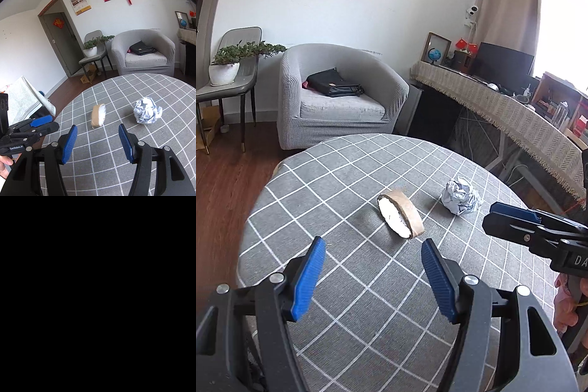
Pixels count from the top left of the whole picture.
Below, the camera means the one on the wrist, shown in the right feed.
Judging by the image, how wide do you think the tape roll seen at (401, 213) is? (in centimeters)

5.5 cm

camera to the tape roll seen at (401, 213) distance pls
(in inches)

7.3 in

